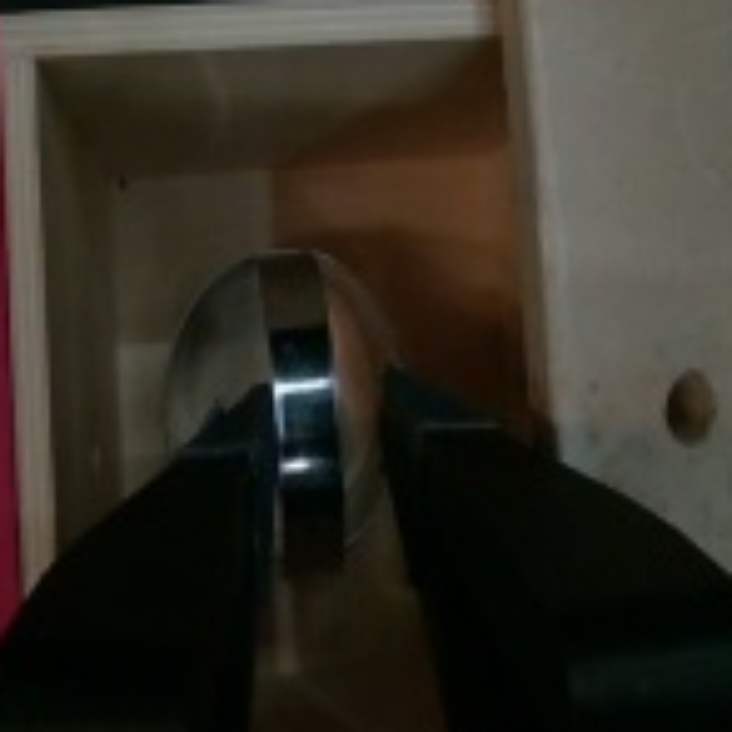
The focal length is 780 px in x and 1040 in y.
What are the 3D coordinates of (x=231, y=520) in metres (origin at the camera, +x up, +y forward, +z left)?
(-0.014, 0.095, 0.017)

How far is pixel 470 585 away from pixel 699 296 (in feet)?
0.165

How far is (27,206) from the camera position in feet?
0.363

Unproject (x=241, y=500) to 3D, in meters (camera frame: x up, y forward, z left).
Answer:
(-0.013, 0.100, 0.016)

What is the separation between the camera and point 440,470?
4.24 inches

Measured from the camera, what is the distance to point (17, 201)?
11.0 cm

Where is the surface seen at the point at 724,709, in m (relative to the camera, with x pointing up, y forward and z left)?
(-0.023, 0.075, -0.032)

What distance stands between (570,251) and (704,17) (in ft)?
0.116

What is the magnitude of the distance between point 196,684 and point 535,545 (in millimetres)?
38

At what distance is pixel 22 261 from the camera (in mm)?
110

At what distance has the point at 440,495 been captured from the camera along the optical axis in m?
0.108

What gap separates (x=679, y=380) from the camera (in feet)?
0.390

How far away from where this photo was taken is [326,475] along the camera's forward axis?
0.447ft

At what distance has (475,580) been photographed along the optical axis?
96 mm

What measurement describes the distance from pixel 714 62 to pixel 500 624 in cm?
7.5

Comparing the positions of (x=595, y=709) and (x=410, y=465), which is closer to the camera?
(x=595, y=709)

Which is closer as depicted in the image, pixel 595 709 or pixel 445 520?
pixel 595 709

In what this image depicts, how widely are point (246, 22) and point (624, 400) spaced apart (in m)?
0.071

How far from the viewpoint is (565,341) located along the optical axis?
115mm

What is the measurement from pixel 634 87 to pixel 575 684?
73 mm

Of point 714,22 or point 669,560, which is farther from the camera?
point 714,22
